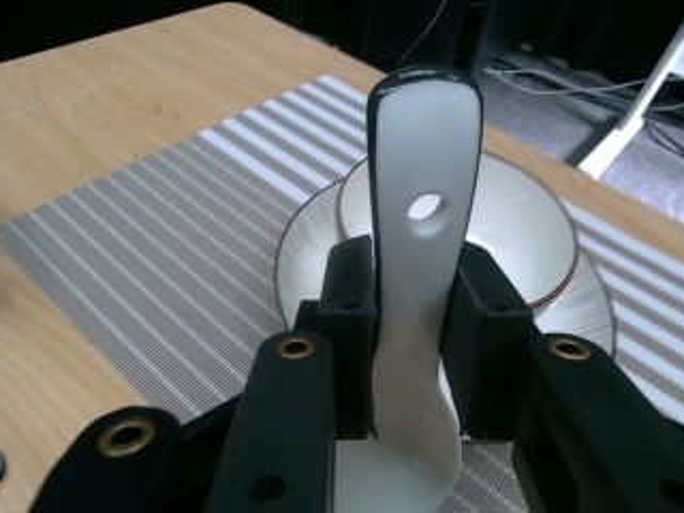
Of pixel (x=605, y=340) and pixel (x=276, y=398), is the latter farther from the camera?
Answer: No
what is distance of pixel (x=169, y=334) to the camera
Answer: 24.7 cm
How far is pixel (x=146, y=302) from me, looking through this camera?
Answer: 25.9 cm
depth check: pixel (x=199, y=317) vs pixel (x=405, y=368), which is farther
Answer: Pixel (x=199, y=317)
